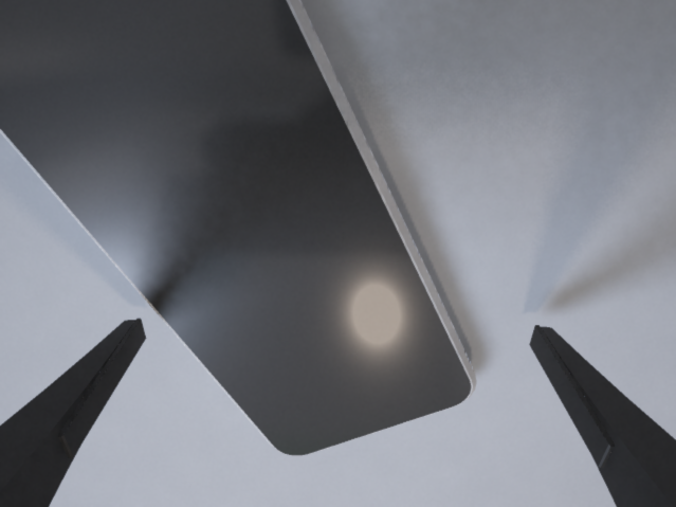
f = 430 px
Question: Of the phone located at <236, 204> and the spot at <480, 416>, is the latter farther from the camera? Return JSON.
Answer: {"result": true}

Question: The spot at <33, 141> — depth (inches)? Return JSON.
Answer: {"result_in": 3.6}

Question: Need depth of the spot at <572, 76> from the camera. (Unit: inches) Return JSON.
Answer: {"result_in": 3.7}

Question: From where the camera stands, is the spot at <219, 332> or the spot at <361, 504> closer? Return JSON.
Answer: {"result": "spot at <219, 332>"}

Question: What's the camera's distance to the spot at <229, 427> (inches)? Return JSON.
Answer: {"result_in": 5.8}

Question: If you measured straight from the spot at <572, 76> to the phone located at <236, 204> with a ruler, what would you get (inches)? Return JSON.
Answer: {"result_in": 3.1}

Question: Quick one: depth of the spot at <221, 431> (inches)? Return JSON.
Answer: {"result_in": 5.8}

